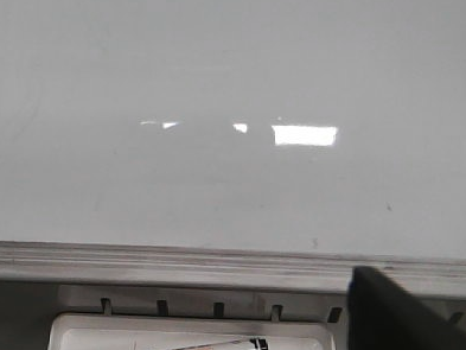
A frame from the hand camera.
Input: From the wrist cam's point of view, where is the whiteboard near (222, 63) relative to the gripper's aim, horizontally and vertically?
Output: right: 2.6 centimeters and up: 1.4 centimeters
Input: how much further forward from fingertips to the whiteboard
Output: 17.1 centimeters
